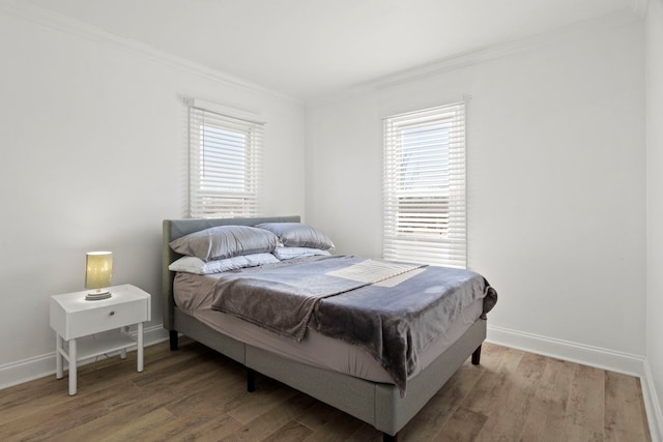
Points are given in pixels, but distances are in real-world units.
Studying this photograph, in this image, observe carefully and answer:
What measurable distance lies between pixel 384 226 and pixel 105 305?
2710 millimetres

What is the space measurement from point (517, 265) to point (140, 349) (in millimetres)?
3143

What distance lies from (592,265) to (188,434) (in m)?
3.04

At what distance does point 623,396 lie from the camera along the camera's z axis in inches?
88.7

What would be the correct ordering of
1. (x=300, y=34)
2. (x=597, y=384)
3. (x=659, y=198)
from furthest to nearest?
(x=300, y=34), (x=597, y=384), (x=659, y=198)

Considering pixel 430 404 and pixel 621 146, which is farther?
pixel 621 146

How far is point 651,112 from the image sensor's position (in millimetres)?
2248

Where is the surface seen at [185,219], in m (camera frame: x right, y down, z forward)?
(-1.32, -0.01, 3.15)

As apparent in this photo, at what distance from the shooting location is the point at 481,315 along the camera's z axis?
2.65 metres

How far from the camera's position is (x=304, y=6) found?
2.47m

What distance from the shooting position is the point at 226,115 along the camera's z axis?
12.1 ft

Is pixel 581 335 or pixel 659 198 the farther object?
pixel 581 335

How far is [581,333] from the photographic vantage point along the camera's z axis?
109 inches

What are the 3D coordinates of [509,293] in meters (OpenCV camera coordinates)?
(1.59, 0.65, 3.11)

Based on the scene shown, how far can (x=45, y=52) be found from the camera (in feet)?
8.38

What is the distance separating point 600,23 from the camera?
8.63 ft

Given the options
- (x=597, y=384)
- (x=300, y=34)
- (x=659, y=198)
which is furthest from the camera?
(x=300, y=34)

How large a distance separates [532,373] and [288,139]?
3.54 metres

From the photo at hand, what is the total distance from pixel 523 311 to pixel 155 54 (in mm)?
3978

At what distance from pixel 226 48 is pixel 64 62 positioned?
1.23m

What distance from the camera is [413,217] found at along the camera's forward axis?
3.69 metres

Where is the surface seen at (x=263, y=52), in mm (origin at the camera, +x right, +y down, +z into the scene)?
(-623, -1550, 3184)
